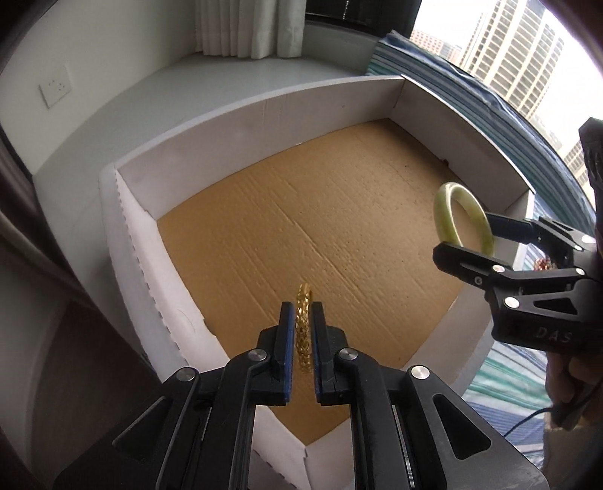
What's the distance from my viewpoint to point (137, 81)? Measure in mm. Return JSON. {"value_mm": 440}
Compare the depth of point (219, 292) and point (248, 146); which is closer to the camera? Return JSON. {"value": "point (219, 292)"}
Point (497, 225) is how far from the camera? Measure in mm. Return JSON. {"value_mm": 144}
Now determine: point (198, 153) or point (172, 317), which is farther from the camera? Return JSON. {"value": "point (198, 153)"}
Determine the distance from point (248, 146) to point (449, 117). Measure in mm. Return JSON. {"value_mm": 329}
